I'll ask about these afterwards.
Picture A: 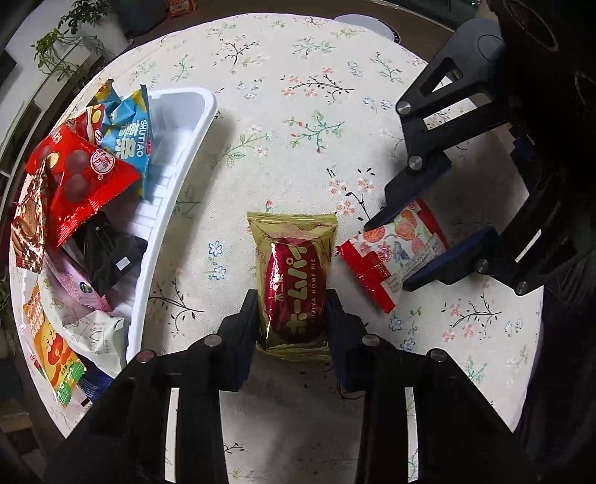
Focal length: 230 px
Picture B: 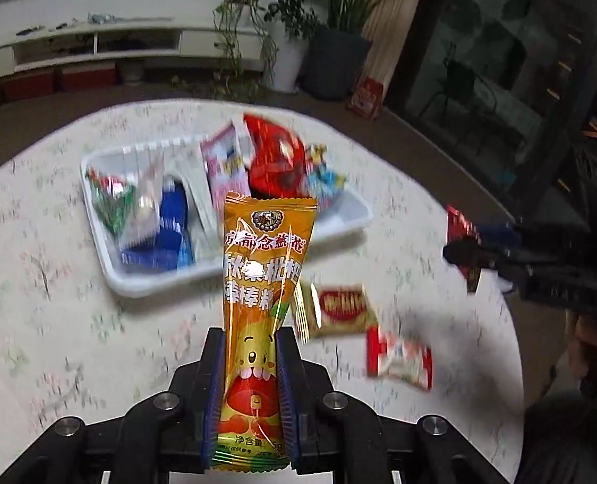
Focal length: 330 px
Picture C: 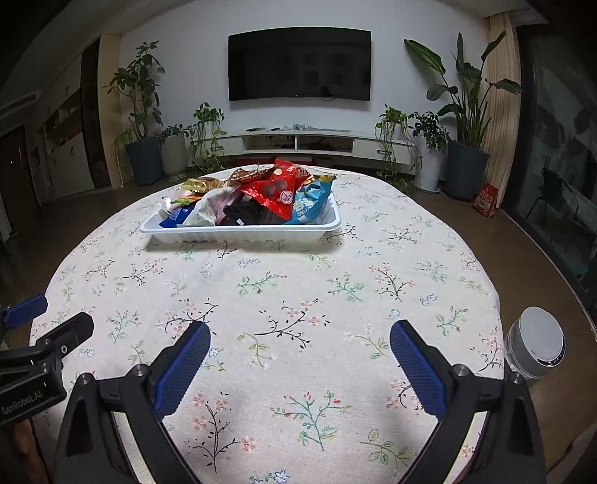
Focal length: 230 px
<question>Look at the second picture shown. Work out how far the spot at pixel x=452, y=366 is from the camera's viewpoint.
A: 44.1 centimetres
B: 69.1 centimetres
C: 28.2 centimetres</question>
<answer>C</answer>
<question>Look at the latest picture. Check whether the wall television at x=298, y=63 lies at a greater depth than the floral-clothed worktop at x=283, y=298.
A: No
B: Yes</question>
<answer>B</answer>
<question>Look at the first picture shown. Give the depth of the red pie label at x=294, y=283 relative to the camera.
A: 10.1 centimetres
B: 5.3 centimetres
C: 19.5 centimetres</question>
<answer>A</answer>
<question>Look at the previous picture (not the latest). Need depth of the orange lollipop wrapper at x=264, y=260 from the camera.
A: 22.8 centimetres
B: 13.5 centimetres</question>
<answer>B</answer>
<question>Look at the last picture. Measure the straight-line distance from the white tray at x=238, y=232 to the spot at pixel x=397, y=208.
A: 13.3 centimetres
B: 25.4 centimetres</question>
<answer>B</answer>
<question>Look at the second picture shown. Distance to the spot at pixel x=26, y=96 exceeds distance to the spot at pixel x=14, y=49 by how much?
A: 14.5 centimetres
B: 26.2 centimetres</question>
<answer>B</answer>
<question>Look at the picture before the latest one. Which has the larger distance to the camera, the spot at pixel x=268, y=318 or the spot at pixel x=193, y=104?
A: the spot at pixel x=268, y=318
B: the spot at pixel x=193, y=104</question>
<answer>B</answer>
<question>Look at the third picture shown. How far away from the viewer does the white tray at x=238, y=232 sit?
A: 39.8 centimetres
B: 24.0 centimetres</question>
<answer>B</answer>
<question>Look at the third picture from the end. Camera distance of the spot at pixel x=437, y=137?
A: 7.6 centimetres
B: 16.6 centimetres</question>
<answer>A</answer>
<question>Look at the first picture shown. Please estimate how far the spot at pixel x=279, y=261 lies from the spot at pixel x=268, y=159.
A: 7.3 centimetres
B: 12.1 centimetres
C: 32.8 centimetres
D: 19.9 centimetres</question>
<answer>A</answer>
